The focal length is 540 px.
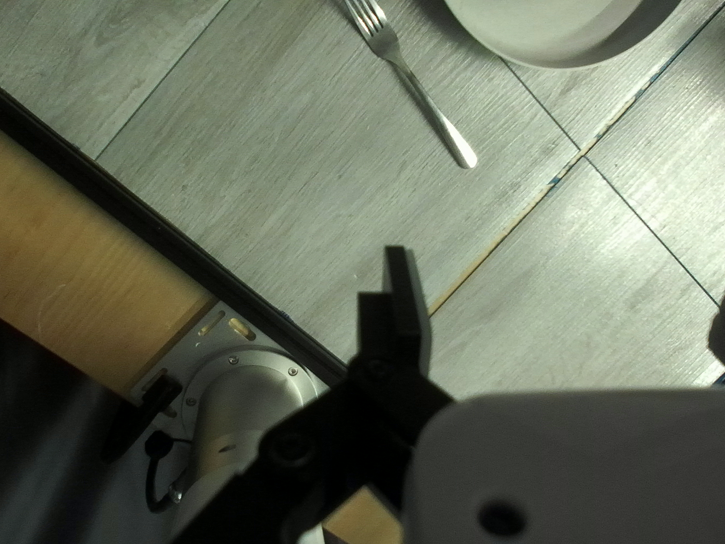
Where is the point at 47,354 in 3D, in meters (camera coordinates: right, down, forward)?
(-0.476, 0.124, 0.806)

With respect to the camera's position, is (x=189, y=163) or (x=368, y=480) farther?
(x=189, y=163)

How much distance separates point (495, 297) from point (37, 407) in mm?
625

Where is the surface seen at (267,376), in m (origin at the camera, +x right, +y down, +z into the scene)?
(-0.080, 0.088, 0.457)

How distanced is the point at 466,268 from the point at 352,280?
0.360ft

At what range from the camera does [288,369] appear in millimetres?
485

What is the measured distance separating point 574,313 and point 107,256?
44.2cm

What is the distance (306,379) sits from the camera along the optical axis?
498 mm

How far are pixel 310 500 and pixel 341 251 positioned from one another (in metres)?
0.401

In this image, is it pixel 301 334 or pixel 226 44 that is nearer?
pixel 226 44

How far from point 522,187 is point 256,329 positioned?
275mm

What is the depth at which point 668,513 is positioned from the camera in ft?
0.215

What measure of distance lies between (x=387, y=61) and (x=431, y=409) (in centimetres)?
40.5

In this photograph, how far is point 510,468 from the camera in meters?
0.071

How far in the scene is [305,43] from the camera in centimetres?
43.5

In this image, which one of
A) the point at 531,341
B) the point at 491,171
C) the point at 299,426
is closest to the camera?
the point at 299,426

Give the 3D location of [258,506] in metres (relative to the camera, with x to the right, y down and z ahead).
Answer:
(-0.017, 0.038, 0.088)

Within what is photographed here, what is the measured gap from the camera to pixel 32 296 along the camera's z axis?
1.493ft

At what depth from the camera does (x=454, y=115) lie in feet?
1.553

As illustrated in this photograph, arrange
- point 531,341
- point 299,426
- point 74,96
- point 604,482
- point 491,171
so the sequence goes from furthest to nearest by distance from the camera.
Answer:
point 531,341, point 491,171, point 74,96, point 299,426, point 604,482

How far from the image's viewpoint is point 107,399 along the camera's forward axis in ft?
2.826

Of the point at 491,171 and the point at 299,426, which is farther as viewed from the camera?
the point at 491,171

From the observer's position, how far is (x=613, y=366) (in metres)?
0.575
